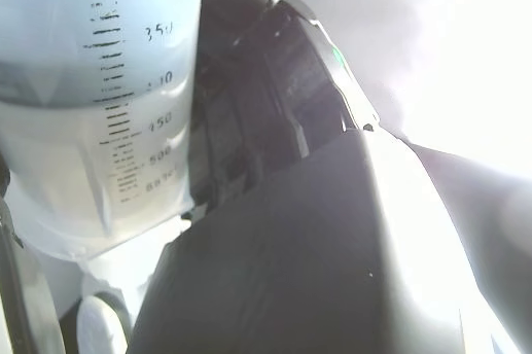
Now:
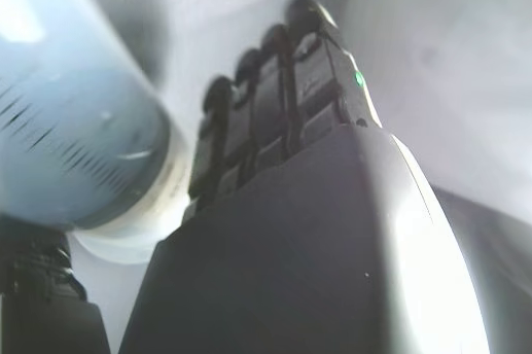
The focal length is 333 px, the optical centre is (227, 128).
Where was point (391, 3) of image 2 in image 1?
out of view
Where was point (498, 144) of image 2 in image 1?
[362, 60]
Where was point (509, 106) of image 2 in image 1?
[365, 21]
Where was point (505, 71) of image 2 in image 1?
out of view
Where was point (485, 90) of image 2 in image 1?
[343, 6]
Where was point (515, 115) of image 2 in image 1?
[371, 29]
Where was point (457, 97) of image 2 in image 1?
[322, 17]
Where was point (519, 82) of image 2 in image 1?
out of view
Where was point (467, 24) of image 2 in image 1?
out of view
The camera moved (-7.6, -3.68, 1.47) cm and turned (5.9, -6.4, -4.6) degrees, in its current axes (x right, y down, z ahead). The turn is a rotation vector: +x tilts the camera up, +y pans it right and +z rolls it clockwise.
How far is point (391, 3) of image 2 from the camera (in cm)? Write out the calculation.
Match in image 1: out of view, so can't triangulate
Estimated depth ≈ 29.6 cm
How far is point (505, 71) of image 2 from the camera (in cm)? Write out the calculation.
Match in image 1: out of view, so can't triangulate
Estimated depth ≈ 27.3 cm
